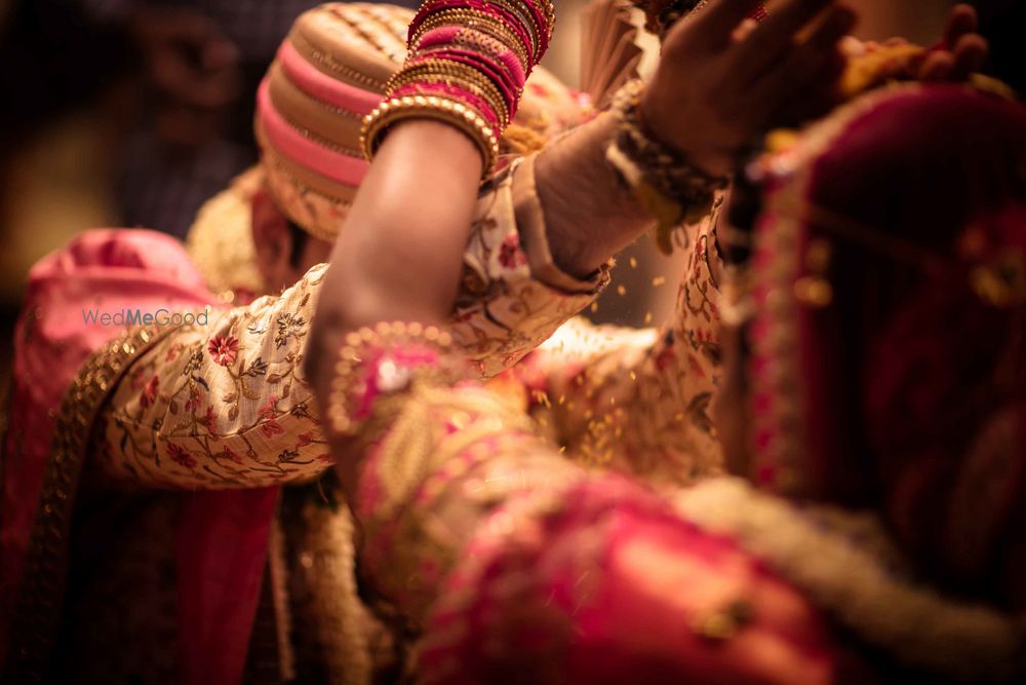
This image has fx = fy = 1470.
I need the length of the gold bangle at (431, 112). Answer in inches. Around 2.7 in
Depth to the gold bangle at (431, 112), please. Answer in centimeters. Around 78.5 cm
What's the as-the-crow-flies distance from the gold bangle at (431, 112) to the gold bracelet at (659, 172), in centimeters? Around 12.9 cm
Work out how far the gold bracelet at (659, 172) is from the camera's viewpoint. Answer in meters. Around 0.747 m
